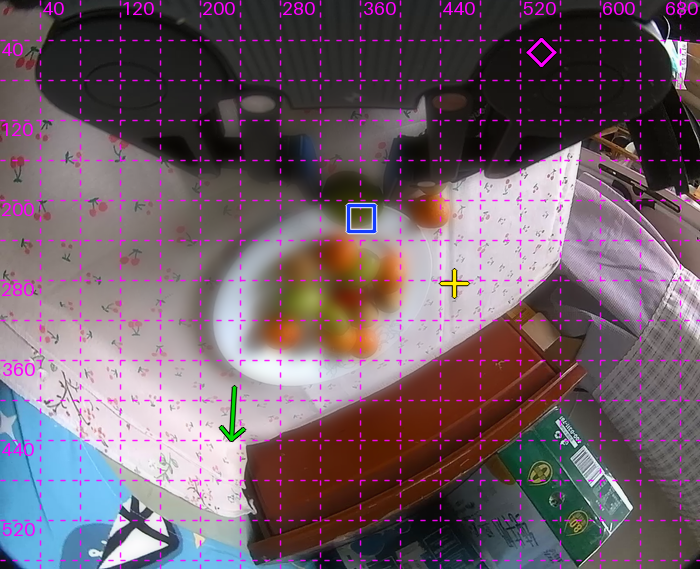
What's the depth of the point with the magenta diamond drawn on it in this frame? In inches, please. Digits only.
1.5

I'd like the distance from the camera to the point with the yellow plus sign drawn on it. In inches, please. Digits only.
14.4

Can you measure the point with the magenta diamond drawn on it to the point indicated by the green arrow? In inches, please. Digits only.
17.2

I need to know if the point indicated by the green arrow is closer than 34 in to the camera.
Yes.

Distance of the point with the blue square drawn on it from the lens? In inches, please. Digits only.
5.5

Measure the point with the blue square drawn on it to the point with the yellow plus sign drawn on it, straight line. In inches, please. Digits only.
10.1

